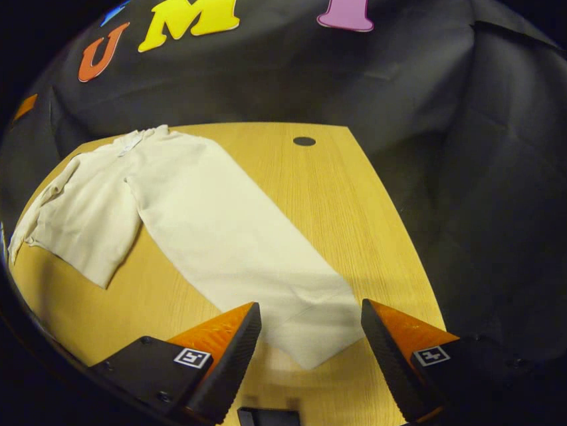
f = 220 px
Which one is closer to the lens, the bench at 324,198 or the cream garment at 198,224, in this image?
the cream garment
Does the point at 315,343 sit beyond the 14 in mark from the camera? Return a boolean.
false
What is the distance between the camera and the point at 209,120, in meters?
approximately 0.591 m
